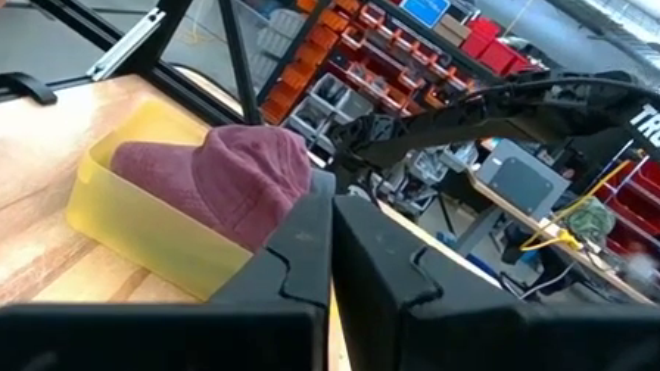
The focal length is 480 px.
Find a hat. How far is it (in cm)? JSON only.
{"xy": [232, 180], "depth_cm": 35.7}
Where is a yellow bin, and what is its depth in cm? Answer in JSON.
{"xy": [118, 214], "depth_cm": 37.0}
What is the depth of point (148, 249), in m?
0.377
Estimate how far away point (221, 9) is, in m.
0.688
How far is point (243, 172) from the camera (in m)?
0.355
